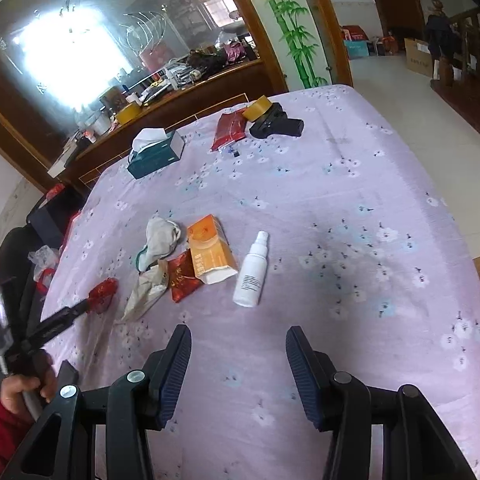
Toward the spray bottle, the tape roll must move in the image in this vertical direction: down.
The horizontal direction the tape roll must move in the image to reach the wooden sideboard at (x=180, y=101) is left.
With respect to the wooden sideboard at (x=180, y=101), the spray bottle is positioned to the right in the frame.
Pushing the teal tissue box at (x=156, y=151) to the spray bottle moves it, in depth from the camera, closer
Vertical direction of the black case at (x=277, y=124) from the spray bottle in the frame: up
